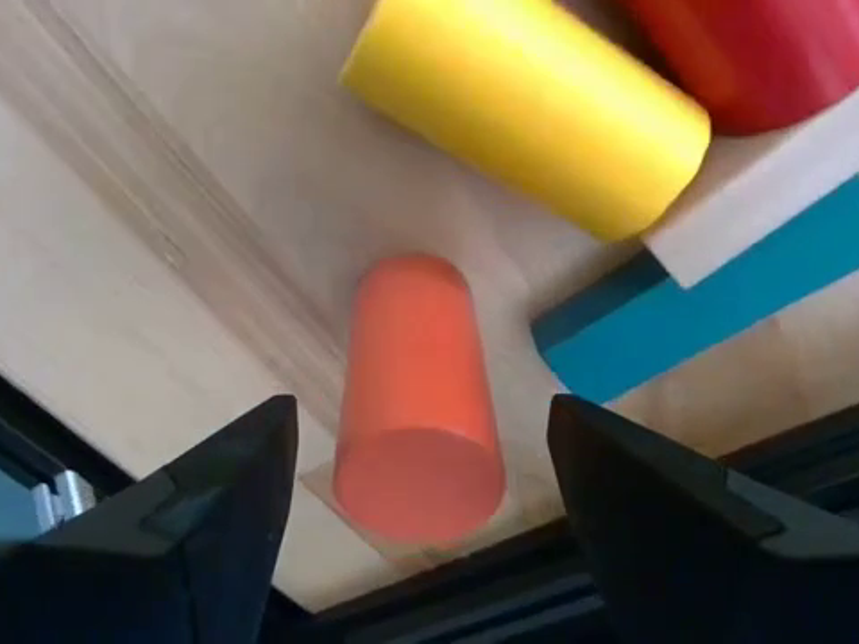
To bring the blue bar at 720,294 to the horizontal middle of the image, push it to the left.
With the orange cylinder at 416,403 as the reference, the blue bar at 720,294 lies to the right in the picture.
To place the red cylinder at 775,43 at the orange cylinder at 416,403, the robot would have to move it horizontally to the left in the image.
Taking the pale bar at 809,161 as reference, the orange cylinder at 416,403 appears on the left side in the photo.
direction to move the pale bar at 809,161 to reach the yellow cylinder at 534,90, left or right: left
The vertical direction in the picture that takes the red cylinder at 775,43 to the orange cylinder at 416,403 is down.
